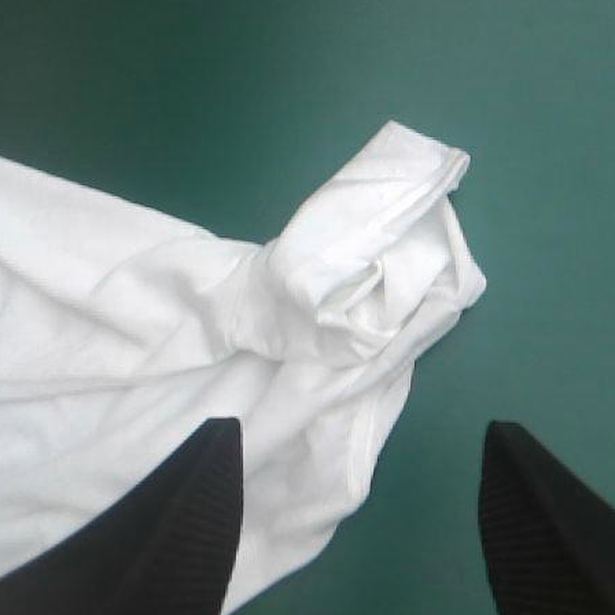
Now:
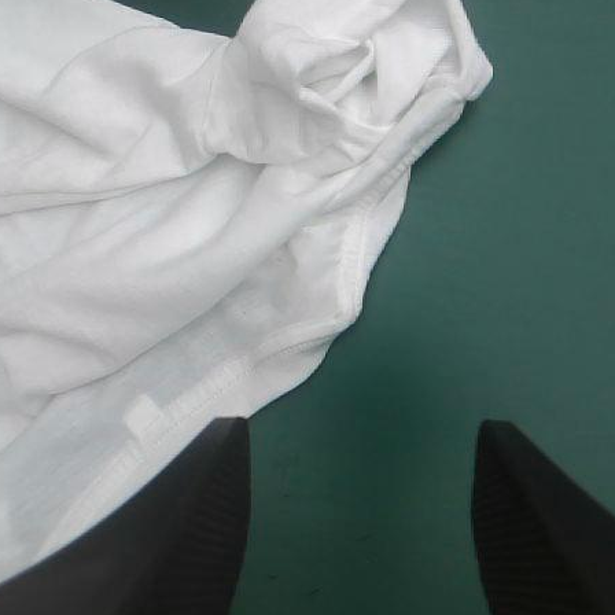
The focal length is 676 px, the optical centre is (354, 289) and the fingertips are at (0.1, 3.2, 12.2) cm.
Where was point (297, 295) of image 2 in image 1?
[310, 478]
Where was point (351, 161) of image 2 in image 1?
[361, 359]
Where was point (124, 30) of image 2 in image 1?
[165, 241]
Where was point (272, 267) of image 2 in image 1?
[288, 449]
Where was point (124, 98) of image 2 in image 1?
[161, 298]
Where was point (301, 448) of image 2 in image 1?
out of view
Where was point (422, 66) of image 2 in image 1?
[424, 279]
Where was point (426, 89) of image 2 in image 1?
[428, 298]
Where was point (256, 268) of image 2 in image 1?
[273, 452]
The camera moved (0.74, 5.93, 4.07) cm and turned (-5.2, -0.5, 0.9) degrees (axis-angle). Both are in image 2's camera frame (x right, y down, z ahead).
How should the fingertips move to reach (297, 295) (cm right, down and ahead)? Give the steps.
In image 1: (310, 478)
Lens distortion: small
Without the rotation = (310, 478) rotated by (5.2, 0.5, -0.9) degrees = (319, 414)
Parallax in y = 414 - 295 = 119 px
Pixels from centre = 414 - 289 = 125 px
Depth = (focal length * move down - pixels from centre * move ahead) / parallax = (676 * 5.93 - 125 * 4.07) / 119 = (4008.68 - 508.75) / 119 = 3499.93 / 119 = 29.4 cm
Right of the camera = (x - centre x) * depth / focal length = (297 - 354) * 29.4 / 676 = -2.5 cm
Down from the camera = (y - centre y) * depth / focal length = (295 - 289) * 29.4 / 676 = 0.3 cm
Offset = (right, down, depth) - fingertips = (-2.5, 0.3, 29.4) - (0.1, 3.2, 12.2) = (-2.6, -2.9, 17.2) cm
If I closed now, would that point be between the fingertips? no
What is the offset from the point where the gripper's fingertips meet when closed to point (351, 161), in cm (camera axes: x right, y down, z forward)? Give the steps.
In image 1: (361, 359)
Lens distortion: small
Without the rotation = (361, 359) rotated by (5.2, 0.5, -0.9) degrees = (367, 297)
Parallax in y = 297 - 161 = 136 px
Pixels from centre = 297 - 289 = 8 px
Depth = (focal length * move down - pixels from centre * move ahead) / parallax = (676 * 5.93 - 8 * 4.07) / 136 = (4008.68 - 32.56) / 136 = 3976.12 / 136 = 29.2 cm
Right of the camera = (x - centre x) * depth / focal length = (351 - 354) * 29.2 / 676 = -0.1 cm
Down from the camera = (y - centre y) * depth / focal length = (161 - 289) * 29.2 / 676 = -5.5 cm
Offset = (right, down, depth) - fingertips = (-0.1, -5.5, 29.2) - (0.1, 3.2, 12.2) = (-0.2, -8.7, 17.0) cm
If I closed now, would that point be between the fingertips? no
